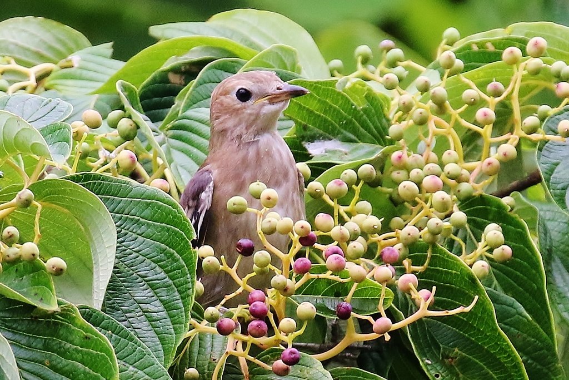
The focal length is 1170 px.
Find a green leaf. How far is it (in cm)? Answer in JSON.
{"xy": [148, 262], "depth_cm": 51.9}
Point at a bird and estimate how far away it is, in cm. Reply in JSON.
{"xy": [241, 167], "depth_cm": 68.5}
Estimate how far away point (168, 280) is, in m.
0.517
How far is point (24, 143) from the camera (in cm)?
48.9
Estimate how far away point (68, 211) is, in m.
0.510
